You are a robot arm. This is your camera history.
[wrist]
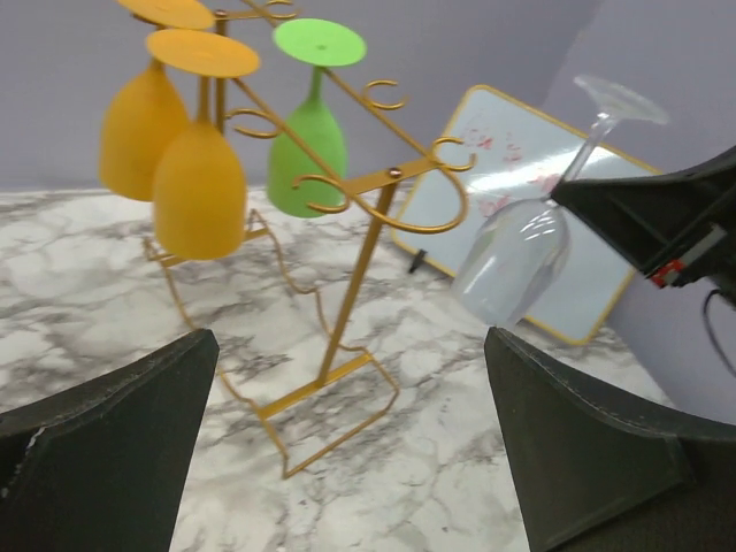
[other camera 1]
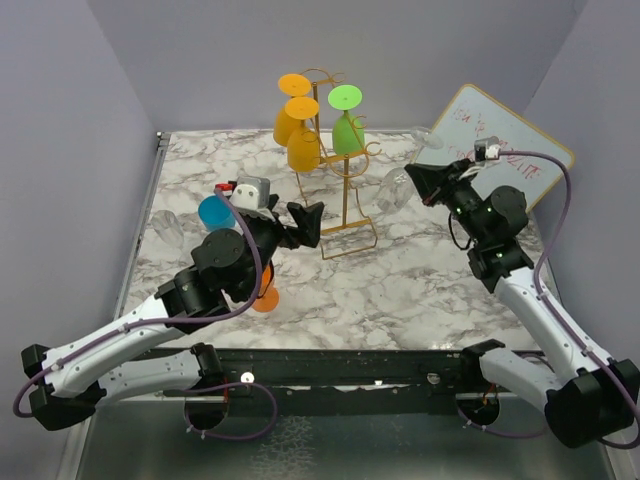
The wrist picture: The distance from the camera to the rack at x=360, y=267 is 35.3 centimetres.
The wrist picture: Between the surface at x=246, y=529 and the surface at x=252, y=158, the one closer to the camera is the surface at x=246, y=529.
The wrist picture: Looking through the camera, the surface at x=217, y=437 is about 47.4 centimetres away.
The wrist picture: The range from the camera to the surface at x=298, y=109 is 41.3 centimetres.
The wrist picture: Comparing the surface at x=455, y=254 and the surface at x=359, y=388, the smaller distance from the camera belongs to the surface at x=359, y=388.
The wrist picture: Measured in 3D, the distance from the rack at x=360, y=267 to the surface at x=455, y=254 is 38.5 centimetres.
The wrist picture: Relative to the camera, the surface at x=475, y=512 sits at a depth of 49.6 centimetres.
